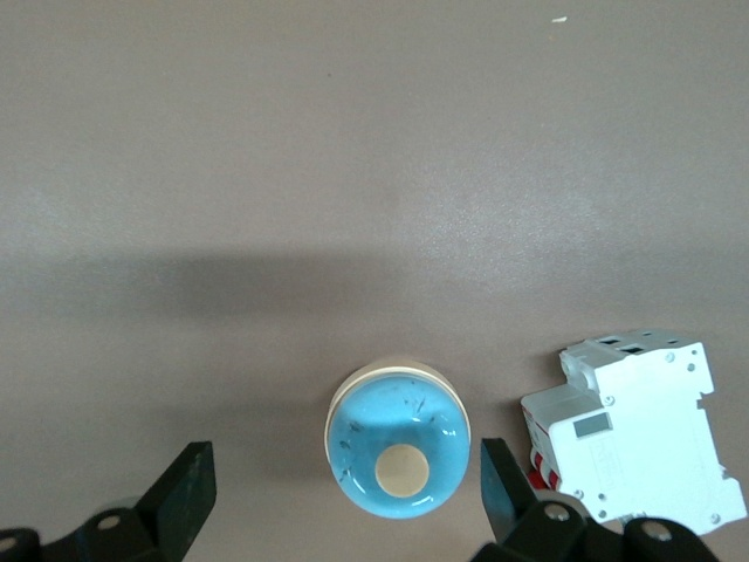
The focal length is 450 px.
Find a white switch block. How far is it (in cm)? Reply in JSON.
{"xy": [633, 426], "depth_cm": 17.2}
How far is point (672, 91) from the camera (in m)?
0.197
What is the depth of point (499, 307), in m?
0.203
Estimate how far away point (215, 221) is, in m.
0.200
